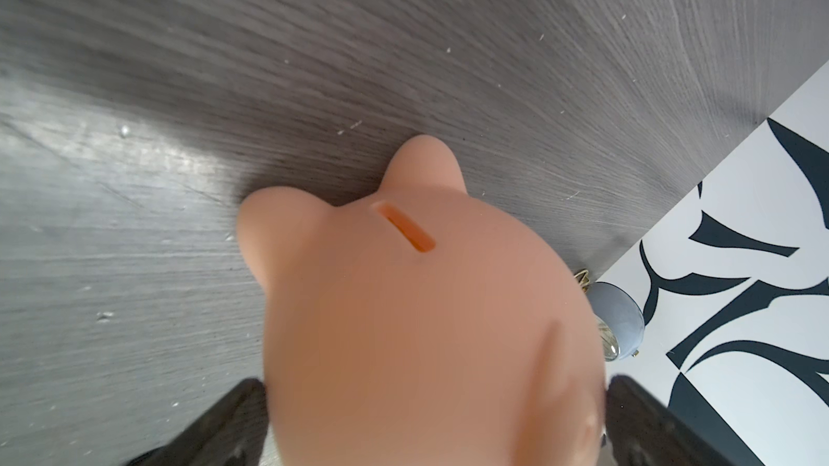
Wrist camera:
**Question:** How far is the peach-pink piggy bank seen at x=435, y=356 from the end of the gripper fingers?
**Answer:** 26 mm

